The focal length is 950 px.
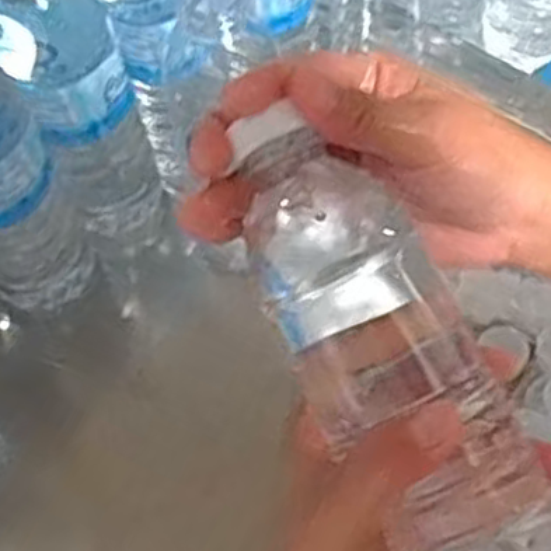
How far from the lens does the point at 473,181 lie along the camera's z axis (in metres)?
0.34

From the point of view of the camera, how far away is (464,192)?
1.119 feet

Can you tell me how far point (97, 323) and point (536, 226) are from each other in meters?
0.33

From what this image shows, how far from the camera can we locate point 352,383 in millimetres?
345

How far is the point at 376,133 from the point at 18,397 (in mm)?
408

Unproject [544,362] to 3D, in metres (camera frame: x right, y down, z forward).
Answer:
(0.153, 0.049, 0.530)

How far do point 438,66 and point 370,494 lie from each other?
0.45 metres

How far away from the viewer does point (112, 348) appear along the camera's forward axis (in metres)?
0.61

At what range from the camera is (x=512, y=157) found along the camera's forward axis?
0.34 meters

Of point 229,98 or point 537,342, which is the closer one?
point 229,98

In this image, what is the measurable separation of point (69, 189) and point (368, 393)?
0.27 m

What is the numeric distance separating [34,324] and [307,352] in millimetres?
297

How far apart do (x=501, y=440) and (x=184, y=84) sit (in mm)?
309

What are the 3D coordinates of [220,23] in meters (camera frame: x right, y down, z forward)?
(-0.030, -0.142, 0.544)

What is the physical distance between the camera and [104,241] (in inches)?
23.80

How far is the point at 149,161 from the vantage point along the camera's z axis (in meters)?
0.57

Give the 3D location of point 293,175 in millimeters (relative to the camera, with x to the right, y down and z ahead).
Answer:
(6, -33, 323)

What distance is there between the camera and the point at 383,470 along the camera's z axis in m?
0.28

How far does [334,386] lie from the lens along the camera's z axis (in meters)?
0.35
